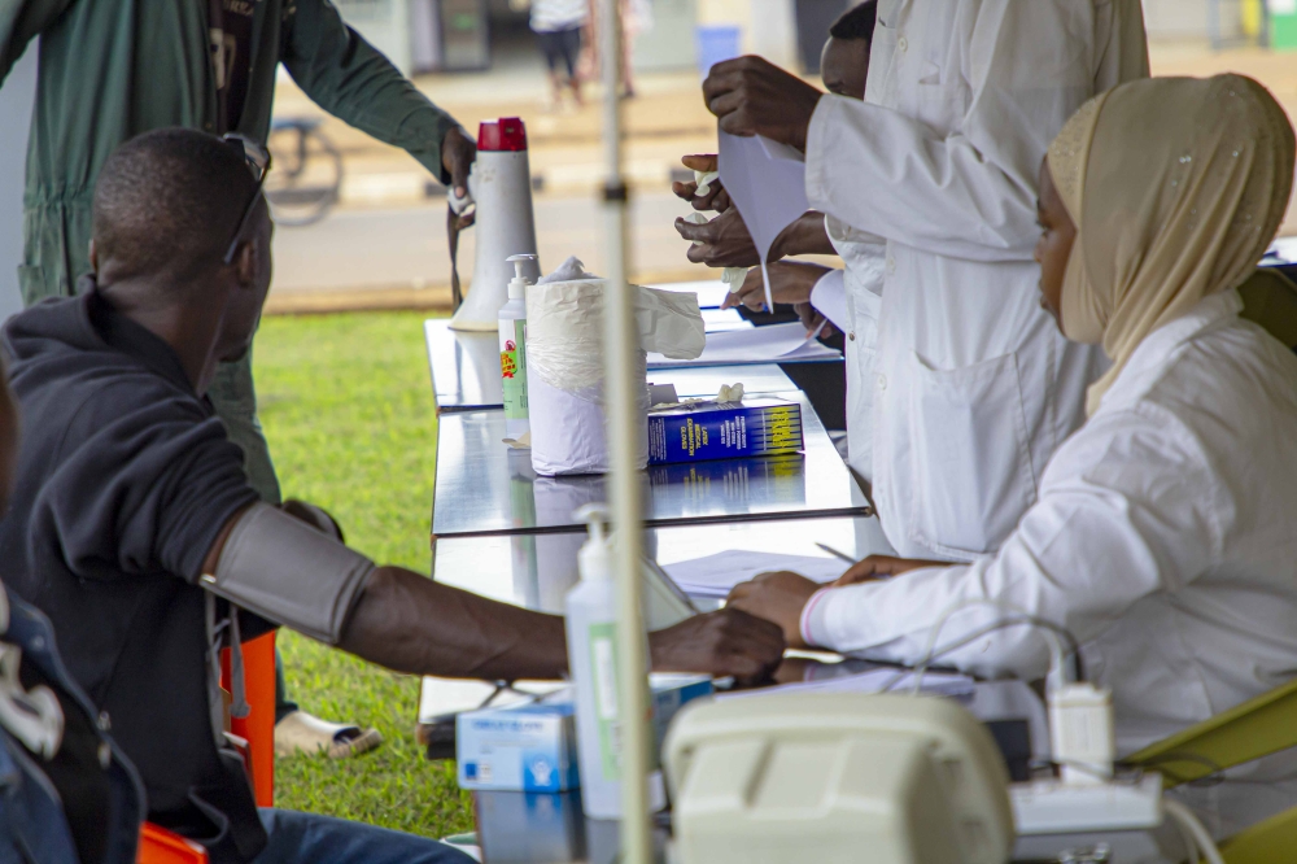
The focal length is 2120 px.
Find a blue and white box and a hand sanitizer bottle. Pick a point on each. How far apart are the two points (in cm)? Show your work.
Blue and white box: at (546, 737), depth ≈ 144.0 cm
Hand sanitizer bottle: at (598, 675), depth ≈ 136.9 cm
Gap across the image ≈ 6.2 cm
Depth gap = 144.0 - 136.9 = 7.1 cm
Distance = √(gap across the image² + depth gap²) = √(6.2² + 7.1²) = 9.4 cm
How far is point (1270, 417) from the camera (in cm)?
163.4
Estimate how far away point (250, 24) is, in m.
2.610
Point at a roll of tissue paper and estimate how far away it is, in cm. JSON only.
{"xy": [584, 362], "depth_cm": 203.5}
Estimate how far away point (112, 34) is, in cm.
244.1
